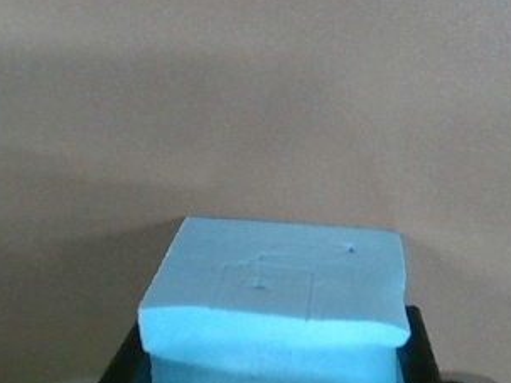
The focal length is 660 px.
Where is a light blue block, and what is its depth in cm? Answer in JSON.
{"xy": [275, 326], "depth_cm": 12.9}
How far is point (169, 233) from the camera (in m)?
0.19
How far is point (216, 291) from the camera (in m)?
0.14
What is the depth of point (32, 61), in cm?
17.9
